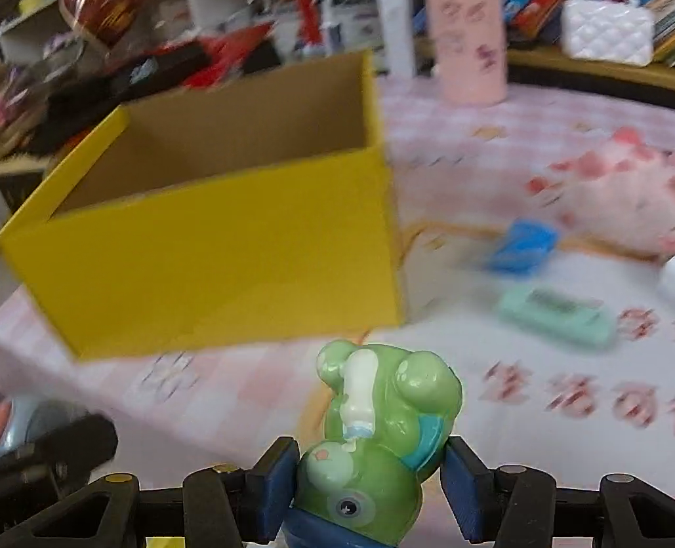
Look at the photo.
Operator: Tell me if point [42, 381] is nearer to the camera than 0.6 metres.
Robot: yes
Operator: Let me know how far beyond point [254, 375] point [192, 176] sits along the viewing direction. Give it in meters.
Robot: 0.175 metres
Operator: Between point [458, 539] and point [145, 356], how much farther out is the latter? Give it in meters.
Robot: 0.124 metres
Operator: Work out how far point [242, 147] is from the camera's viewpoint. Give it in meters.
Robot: 0.447 metres
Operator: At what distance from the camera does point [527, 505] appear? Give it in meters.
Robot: 0.075 metres
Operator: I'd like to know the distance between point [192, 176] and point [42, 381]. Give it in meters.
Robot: 0.240 metres
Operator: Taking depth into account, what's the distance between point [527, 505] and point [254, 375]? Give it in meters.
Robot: 0.233 metres
